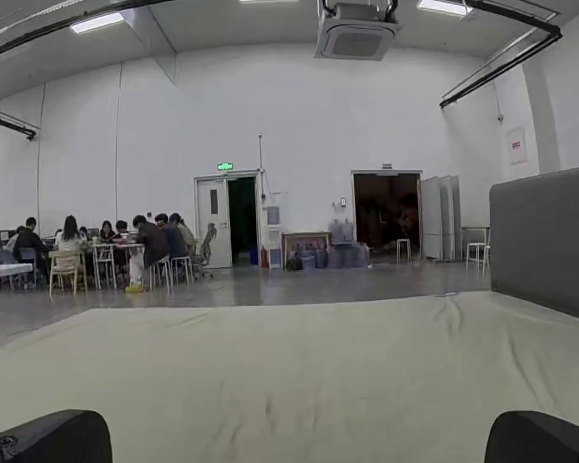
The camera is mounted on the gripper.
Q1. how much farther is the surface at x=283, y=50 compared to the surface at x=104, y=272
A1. 2.08m.

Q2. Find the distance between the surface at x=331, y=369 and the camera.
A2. 0.74m.

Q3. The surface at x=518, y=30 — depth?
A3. 5.69m.

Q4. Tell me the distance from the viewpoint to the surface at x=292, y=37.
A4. 6.95m.

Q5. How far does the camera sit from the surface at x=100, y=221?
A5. 7.11m.

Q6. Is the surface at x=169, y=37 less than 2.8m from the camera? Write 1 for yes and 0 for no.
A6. 0

